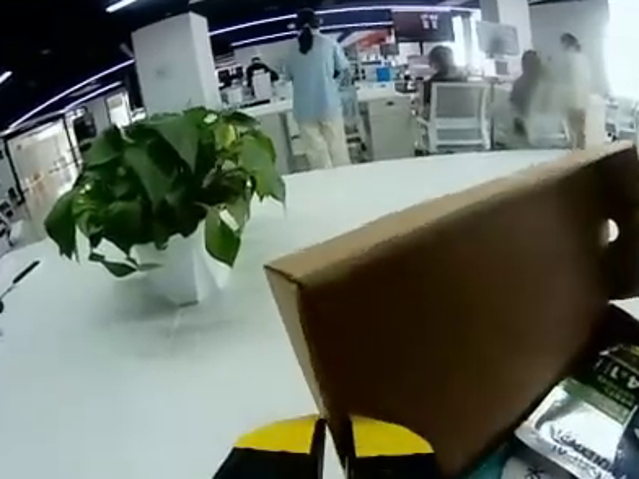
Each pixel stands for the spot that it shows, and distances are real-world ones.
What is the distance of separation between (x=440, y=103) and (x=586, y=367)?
2356mm

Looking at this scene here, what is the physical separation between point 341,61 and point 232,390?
8.442 feet

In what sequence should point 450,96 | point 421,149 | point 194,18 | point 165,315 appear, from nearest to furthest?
point 165,315 → point 450,96 → point 421,149 → point 194,18

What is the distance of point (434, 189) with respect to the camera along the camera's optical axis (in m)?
0.77

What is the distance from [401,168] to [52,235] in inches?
32.82

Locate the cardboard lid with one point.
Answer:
[467, 307]

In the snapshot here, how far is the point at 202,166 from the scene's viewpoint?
0.42m

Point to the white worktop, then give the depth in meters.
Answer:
[74, 388], 0.369 meters

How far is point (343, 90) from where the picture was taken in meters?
2.51

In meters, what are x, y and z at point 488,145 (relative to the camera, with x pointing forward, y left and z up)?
(2.435, -1.334, 0.766)

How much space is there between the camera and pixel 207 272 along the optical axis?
507mm

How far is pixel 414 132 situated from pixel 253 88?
302.0 centimetres

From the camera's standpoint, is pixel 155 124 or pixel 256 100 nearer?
pixel 155 124

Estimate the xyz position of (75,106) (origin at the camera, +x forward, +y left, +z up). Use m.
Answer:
(4.445, 4.164, 2.315)

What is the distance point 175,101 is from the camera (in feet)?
15.15

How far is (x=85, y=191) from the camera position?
14.24 inches

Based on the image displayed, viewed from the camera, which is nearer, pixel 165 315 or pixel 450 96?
pixel 165 315

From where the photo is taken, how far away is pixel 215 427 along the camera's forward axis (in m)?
0.31

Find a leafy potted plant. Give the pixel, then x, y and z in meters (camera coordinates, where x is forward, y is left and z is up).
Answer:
(165,184), at (0.357, 0.174, 0.063)

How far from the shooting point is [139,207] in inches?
14.79
